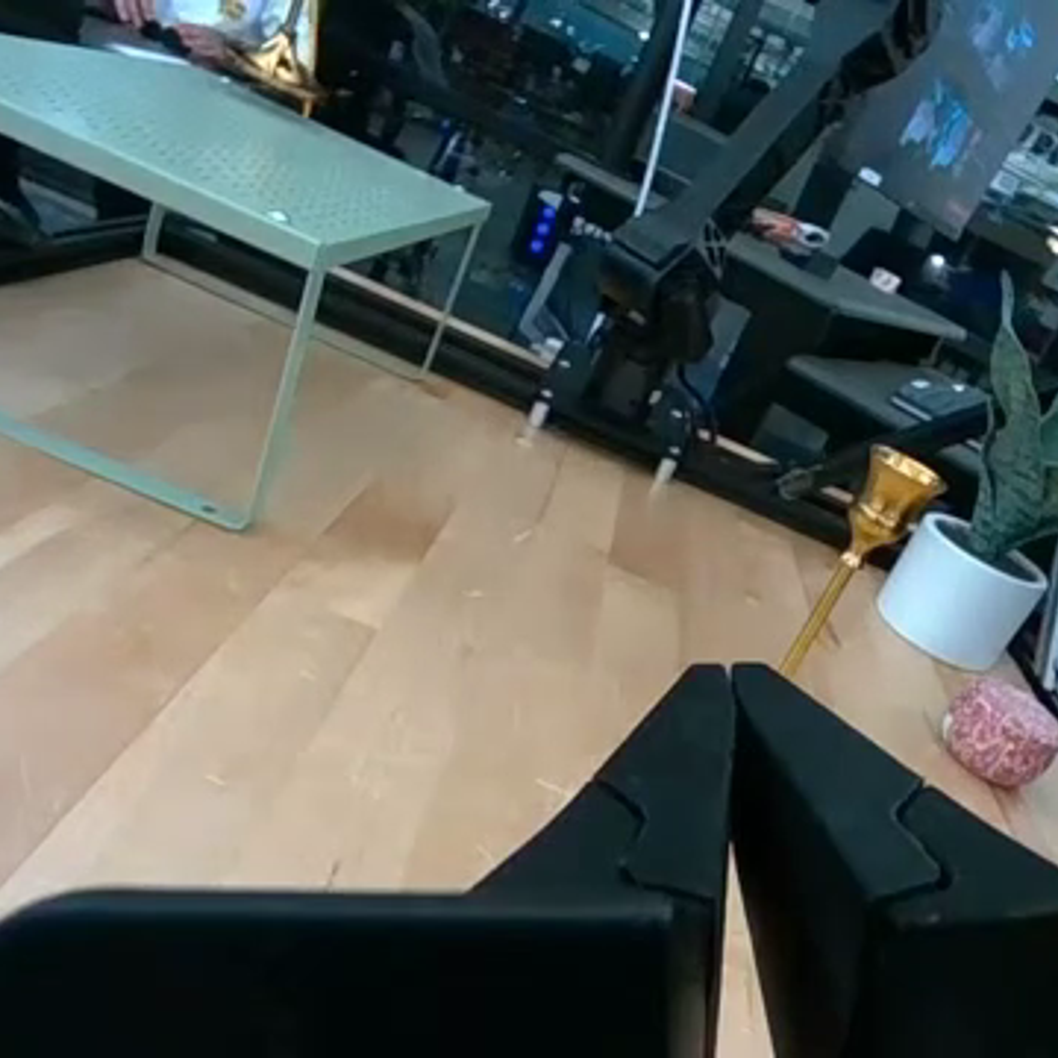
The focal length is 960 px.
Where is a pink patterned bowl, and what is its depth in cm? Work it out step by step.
Pixel: (1000, 733)
Edge pixels: (961, 693), (1042, 774)
Apparent span = sqrt((1042 - 961)^2 + (774 - 693)^2) = 115 px
Actual span ≈ 6.0 cm
Distance = focal length * actual span / apparent span = 960 * 6.0 / 115 = 50.1 cm
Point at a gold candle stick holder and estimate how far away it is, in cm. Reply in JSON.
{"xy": [903, 483], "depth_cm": 44.4}
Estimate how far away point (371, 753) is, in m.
0.337
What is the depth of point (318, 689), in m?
0.356
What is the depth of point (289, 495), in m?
0.471
